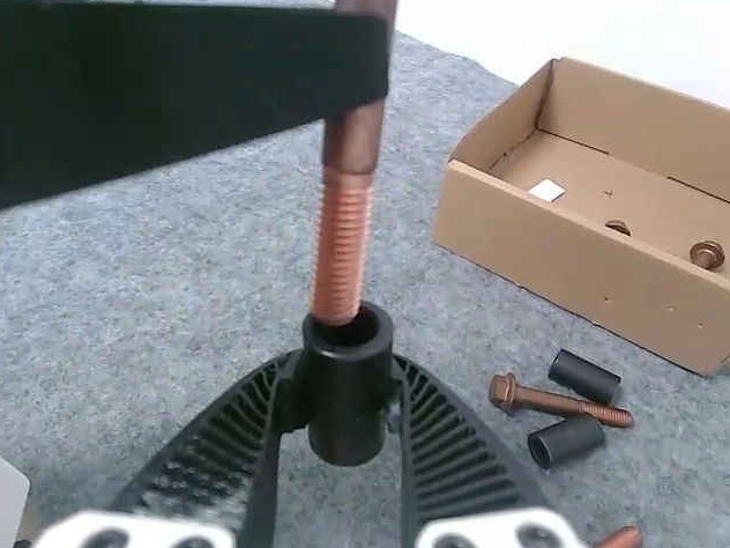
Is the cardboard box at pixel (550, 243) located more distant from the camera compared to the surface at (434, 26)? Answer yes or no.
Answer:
no
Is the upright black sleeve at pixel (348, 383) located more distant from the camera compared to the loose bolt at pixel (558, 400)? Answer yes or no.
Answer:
no
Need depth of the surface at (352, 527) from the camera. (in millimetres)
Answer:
Its depth is about 242 millimetres.
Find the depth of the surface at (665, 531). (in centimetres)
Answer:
24.5 centimetres or so.
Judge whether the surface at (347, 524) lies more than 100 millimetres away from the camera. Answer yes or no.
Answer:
yes
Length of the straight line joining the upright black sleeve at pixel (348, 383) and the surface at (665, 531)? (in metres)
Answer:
Just about 0.225 metres.
